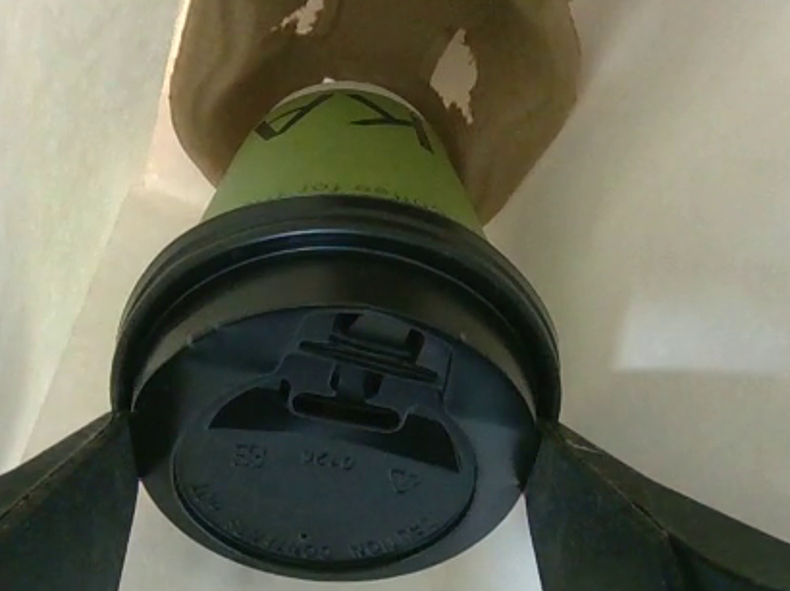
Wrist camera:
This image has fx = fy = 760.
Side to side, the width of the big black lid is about 8.2 centimeters.
